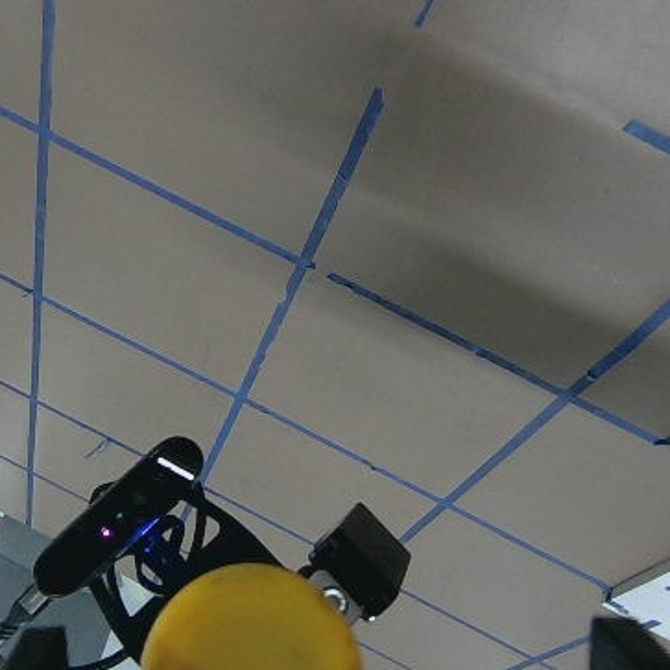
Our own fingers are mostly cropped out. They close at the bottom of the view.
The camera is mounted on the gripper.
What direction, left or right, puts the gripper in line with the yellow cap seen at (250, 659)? Left.
